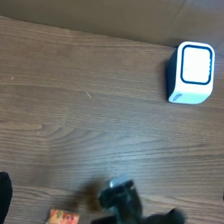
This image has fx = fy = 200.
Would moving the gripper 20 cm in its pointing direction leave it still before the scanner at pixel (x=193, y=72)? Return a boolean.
True
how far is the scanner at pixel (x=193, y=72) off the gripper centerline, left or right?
Something like 6.7 in to the right.
